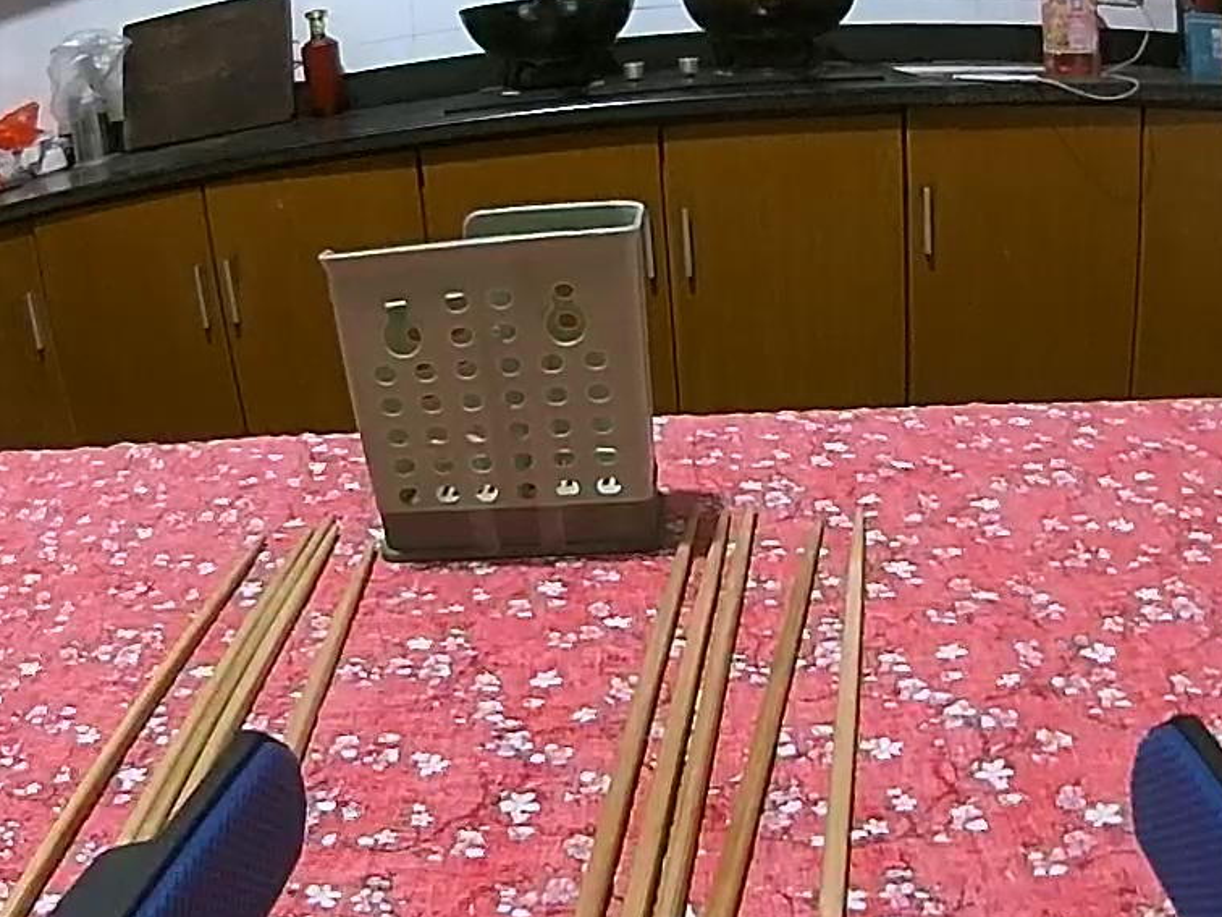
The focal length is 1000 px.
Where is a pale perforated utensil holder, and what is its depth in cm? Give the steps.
Position in the image: (501, 350)
Edge pixels: (350, 391), (649, 375)
Apparent size = √((649 - 350)² + (391 - 375)²) = 299 px
True size ≈ 12.9 cm
Depth = focal length · true size / apparent size = 1000 · 12.9 / 299 = 43.1 cm
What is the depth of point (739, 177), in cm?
149.2
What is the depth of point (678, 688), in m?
0.333
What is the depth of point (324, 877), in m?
0.256
